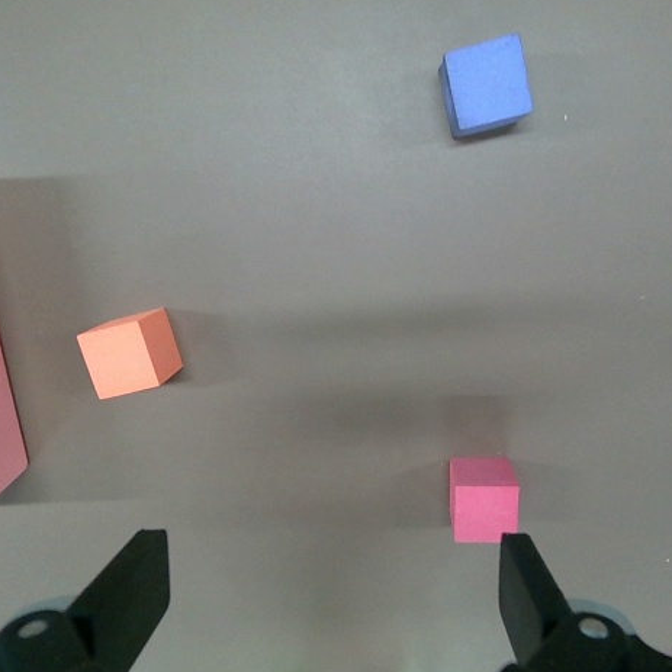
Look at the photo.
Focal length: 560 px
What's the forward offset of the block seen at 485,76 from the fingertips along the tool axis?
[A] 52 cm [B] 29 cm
B
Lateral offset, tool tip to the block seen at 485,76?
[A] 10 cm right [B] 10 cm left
A
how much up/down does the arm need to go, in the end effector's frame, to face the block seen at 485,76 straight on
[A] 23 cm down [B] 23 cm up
B
